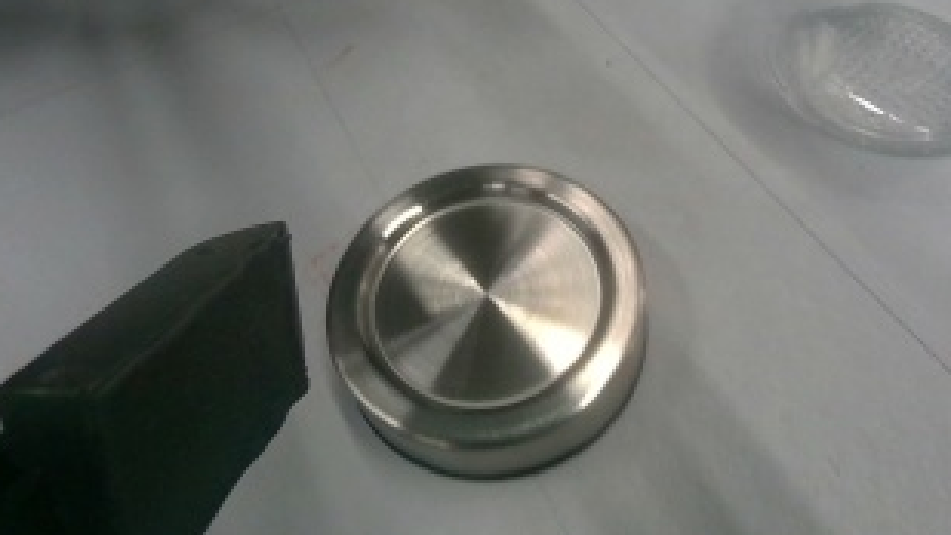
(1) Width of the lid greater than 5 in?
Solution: No.
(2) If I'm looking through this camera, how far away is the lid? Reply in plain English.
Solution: Its depth is about 5.8 in.
